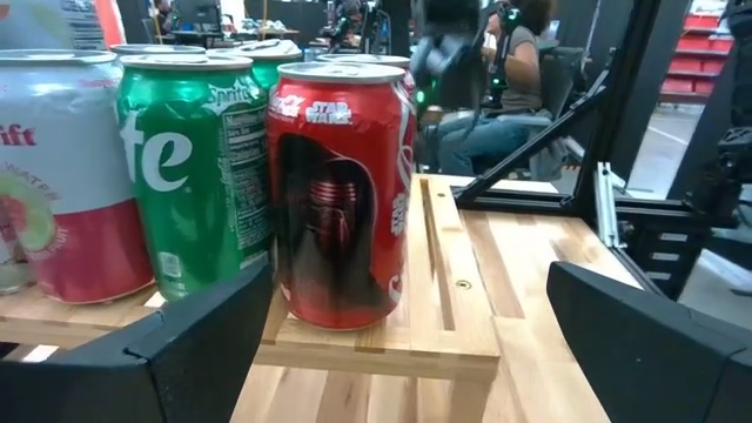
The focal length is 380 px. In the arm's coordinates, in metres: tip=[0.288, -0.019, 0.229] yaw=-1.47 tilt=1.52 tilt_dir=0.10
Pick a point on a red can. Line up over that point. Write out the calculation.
Red can: at (341, 193)
Spot straight below the gripper: below the image
Offset right in the image: about -0.025 m
Offset up in the image: about 0.048 m
Image right, in the arm's axes = (cos(yaw), sin(yaw)) = (cos(-1.47), sin(-1.47)) = (0.101, -0.995)
Image up, in the arm's axes = (-sin(yaw), cos(yaw)) = (0.995, 0.101)
Move = offset right * image right + offset up * image up = -0.025 * (0.101, -0.995) + 0.048 * (0.995, 0.101) = (0.045, 0.030) m
New position = tip + move = (0.288, -0.019) + (0.045, 0.030) = (0.333, 0.011) m
Distance to move = sqrt(0.045^2 + 0.030^2) = 0.054 m
Already lined up (within 0.02 m)? 0.054 >= 0.02, so no
